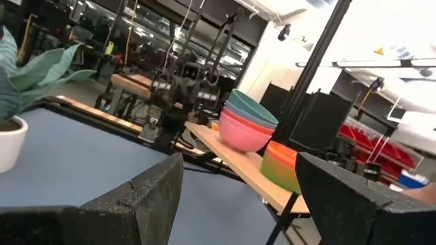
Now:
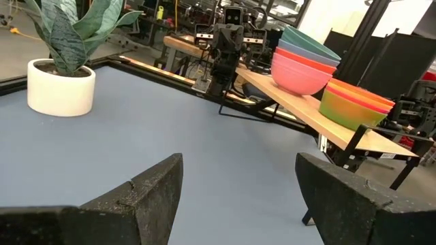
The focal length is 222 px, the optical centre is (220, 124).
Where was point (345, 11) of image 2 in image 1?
[280, 69]
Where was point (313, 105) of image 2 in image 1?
[255, 162]
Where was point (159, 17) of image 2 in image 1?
[107, 52]
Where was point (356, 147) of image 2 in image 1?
[291, 210]
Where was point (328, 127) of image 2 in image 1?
[266, 189]
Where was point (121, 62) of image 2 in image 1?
[60, 104]
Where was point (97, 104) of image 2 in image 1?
[23, 157]
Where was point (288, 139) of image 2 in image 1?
[232, 190]
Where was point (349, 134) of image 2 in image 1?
[285, 196]
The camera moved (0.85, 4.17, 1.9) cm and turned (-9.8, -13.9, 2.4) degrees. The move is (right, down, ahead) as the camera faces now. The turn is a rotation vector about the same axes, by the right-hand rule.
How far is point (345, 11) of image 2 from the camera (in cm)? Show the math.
Same point in image 1: (280, 69)
Lens distortion: small
Without the rotation = (280, 69) rotated by (9.8, 13.9, -2.4) degrees = (346, 14)
Shift in y = 14 - 11 = 3 px, too small to triangulate
Depth by eye ≈ 307.9 cm
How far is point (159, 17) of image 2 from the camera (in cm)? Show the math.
Same point in image 1: (107, 52)
Lens distortion: small
Without the rotation = (107, 52) rotated by (9.8, 13.9, -2.4) degrees = (160, 20)
Shift in y = 20 - 17 = 3 px, too small to triangulate
Depth by eye ≈ 328.3 cm
